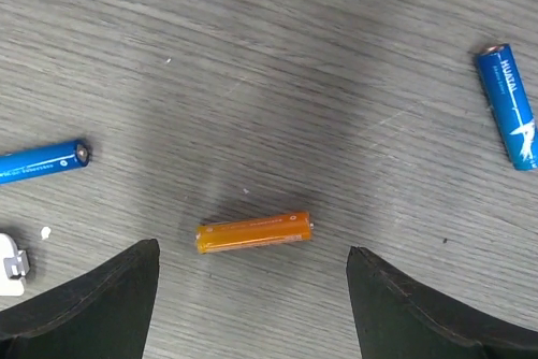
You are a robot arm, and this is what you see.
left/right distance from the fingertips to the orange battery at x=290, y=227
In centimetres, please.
Right by 1.4 centimetres.
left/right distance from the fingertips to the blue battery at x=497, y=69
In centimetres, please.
Right by 7.7 centimetres.
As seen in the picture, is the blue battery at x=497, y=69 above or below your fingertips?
Above.
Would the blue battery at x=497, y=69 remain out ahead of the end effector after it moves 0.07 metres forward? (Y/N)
N.
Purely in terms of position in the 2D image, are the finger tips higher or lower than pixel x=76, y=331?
Higher.
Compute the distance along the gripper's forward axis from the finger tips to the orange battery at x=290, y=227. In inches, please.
0.3 inches.
